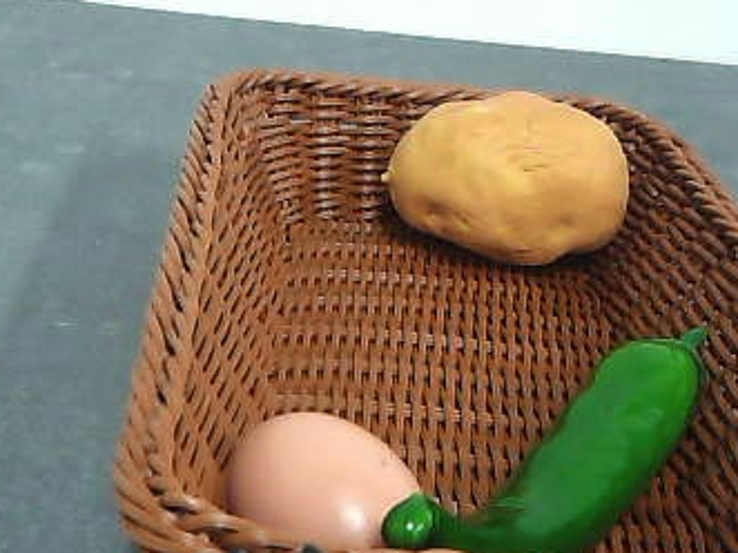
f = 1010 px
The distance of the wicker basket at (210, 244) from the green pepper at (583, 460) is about 13 centimeters.
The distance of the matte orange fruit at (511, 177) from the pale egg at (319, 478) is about 18 centimeters.
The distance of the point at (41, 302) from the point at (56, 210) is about 8 centimeters.
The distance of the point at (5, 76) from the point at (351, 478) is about 42 centimeters.
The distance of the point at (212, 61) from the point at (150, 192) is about 20 centimeters.
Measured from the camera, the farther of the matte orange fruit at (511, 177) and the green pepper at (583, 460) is the matte orange fruit.
